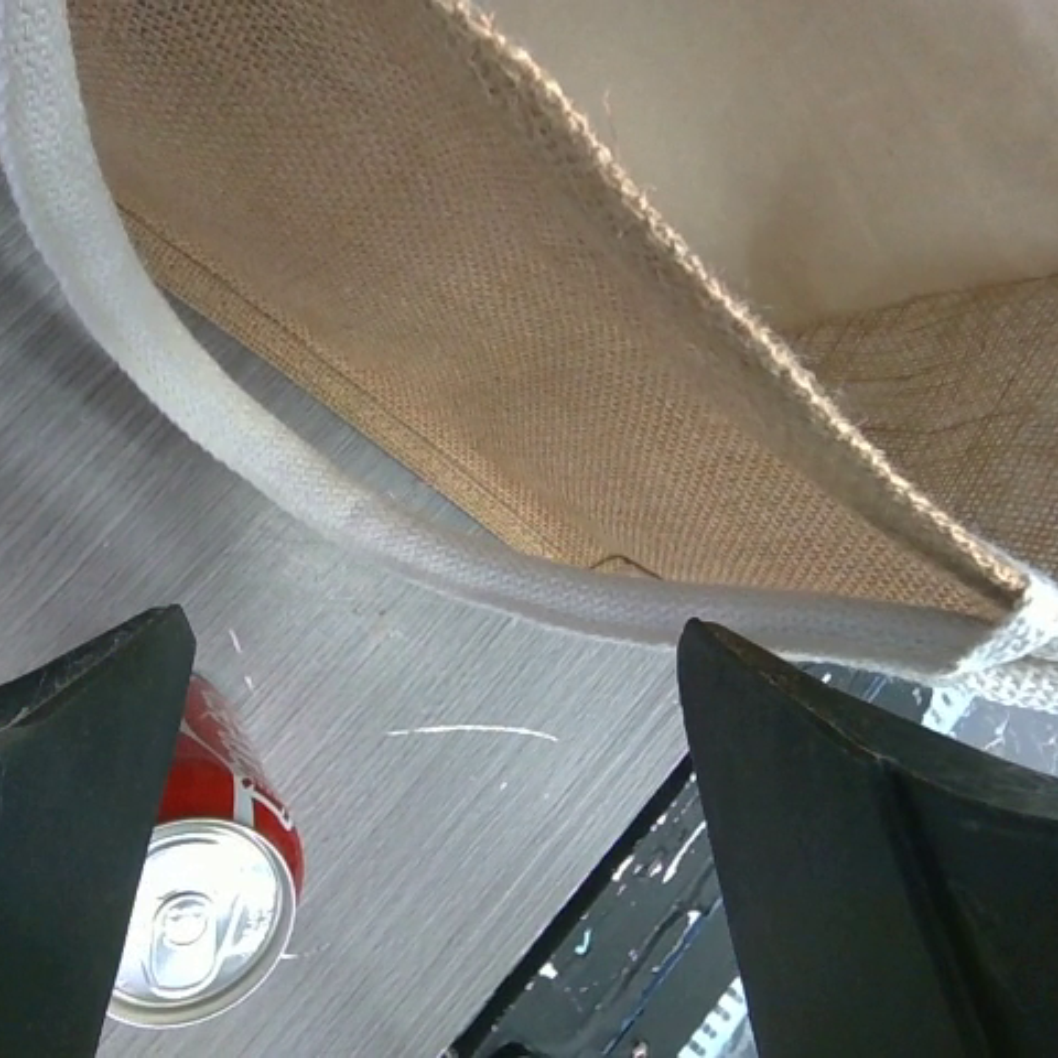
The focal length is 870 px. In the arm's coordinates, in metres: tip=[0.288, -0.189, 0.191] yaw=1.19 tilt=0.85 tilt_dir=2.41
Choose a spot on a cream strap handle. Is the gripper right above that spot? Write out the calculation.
Cream strap handle: pixel (1026, 662)
Spot straight below the gripper: (252, 532)
Offset right in the image ≈ 0.067 m
Offset up in the image ≈ 0.003 m
Image right, in the arm's axes = (cos(yaw), sin(yaw)) = (cos(1.19), sin(1.19)) = (0.372, 0.928)
Image up, in the arm's axes = (-sin(yaw), cos(yaw)) = (-0.928, 0.372)
Move = offset right · image right + offset up · image up = 0.067 · (0.372, 0.928) + 0.003 · (-0.928, 0.372) = (0.022, 0.063) m
New position = tip + move = (0.288, -0.189) + (0.022, 0.063) = (0.310, -0.126) m
Length of the move = √(0.022² + 0.063²) = 0.067 m
Lined up (within 0.02 m)? 0.067 ≥ 0.02, so no
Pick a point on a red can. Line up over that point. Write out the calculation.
Red can: pixel (217, 781)
Spot straight below the gripper: (252, 532)
Offset right in the image ≈ -0.027 m
Offset up in the image ≈ -0.054 m
Image right, in the arm's axes = (cos(yaw), sin(yaw)) = (cos(1.19), sin(1.19)) = (0.372, 0.928)
Image up, in the arm's axes = (-sin(yaw), cos(yaw)) = (-0.928, 0.372)
Move = offset right · image right + offset up · image up = -0.027 · (0.372, 0.928) + (-0.054) · (-0.928, 0.372) = (0.040, -0.045) m
New position = tip + move = (0.288, -0.189) + (0.040, -0.045) = (0.328, -0.234) m
Length of the move = √(0.040² + (-0.045)²) = 0.060 m
Lined up before the move (within 0.02 m)? 0.060 ≥ 0.02, so no
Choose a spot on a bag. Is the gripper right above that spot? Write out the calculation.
Bag: pixel (946, 159)
Spot straight below the gripper: (252, 532)
Offset right in the image ≈ 0.160 m
Offset up in the image ≈ 0.111 m
Image right, in the arm's axes = (cos(yaw), sin(yaw)) = (cos(1.19), sin(1.19)) = (0.372, 0.928)
Image up, in the arm's axes = (-sin(yaw), cos(yaw)) = (-0.928, 0.372)
Move = offset right · image right + offset up · image up = 0.160 · (0.372, 0.928) + 0.111 · (-0.928, 0.372) = (-0.043, 0.190) m
New position = tip + move = (0.288, -0.189) + (-0.043, 0.190) = (0.245, 0.001) m
Length of the move = √((-0.043)² + 0.190²) = 0.195 m
Lined up (within 0.02 m)? 0.195 ≥ 0.02, so no
